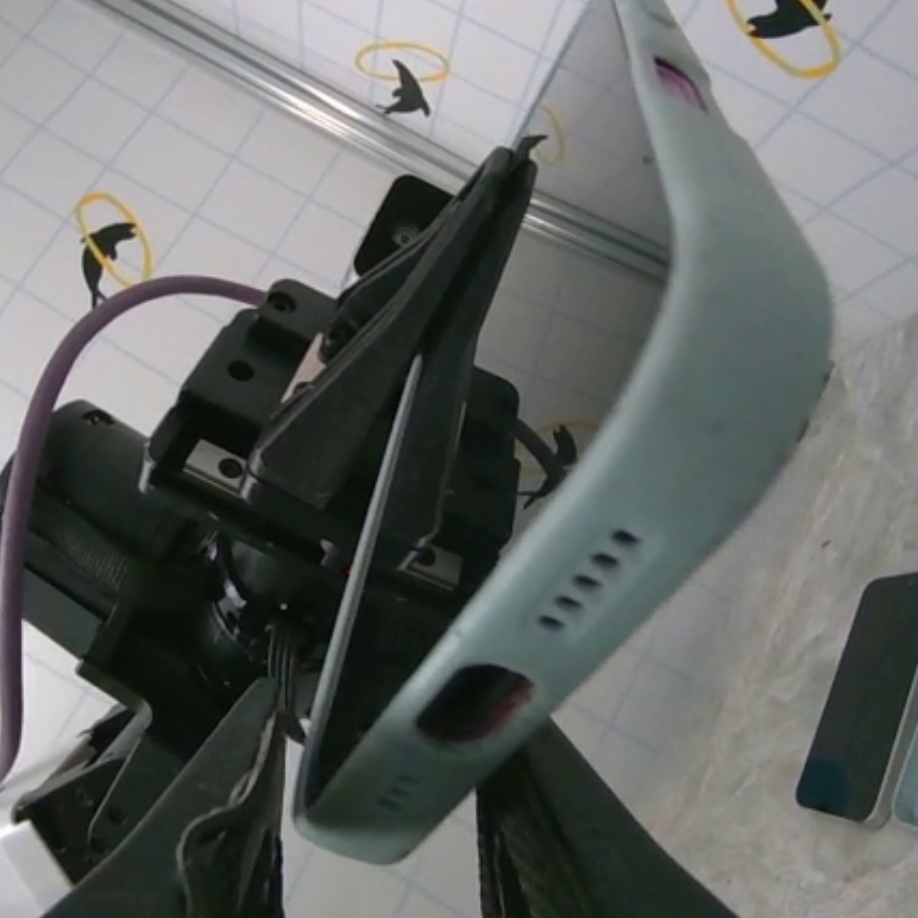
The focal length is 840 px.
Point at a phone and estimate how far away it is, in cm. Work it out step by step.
Pixel: (852, 771)
Opposite edges: (837, 816), (914, 572)
Size in the image = √((914 − 837)² + (816 − 572)²) = 256 px
Real size ≈ 14.5 cm
Distance = focal length × real size / size in the image = 840 × 14.5 / 256 = 47.6 cm
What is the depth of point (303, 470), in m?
0.181
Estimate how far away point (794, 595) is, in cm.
62.0
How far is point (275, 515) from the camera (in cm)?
19.4
